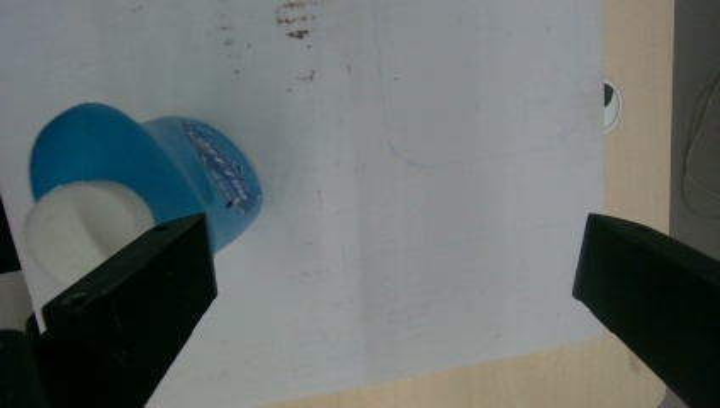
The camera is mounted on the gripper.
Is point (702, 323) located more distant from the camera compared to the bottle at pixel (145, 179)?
No
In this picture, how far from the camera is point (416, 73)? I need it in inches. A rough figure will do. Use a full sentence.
From the lens, point (416, 73) is about 12 in away.
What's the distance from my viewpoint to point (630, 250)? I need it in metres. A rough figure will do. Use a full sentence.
Relative to the camera, point (630, 250) sits at a depth of 0.08 m.
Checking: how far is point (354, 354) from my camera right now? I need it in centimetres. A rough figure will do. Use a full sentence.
Point (354, 354) is at a depth of 33 cm.
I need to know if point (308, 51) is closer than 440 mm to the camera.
Yes
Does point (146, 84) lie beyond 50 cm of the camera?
No
